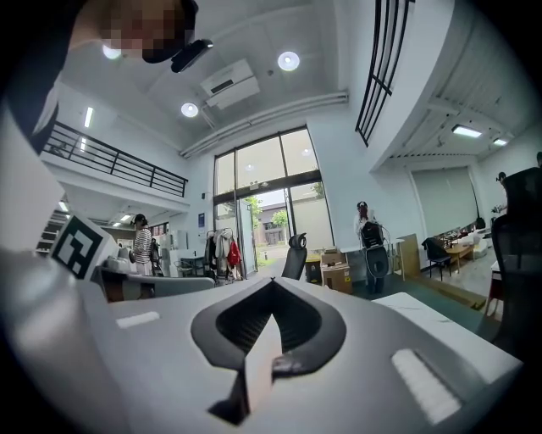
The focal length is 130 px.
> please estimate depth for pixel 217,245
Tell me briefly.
It's about 2.98 metres away.
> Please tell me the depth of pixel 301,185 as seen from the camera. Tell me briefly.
3.18 metres from the camera.
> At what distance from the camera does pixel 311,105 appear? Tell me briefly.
About 2.75 metres.
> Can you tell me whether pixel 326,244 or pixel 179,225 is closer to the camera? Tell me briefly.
That would be pixel 326,244.
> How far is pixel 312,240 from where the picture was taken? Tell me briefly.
It's about 2.89 metres away.
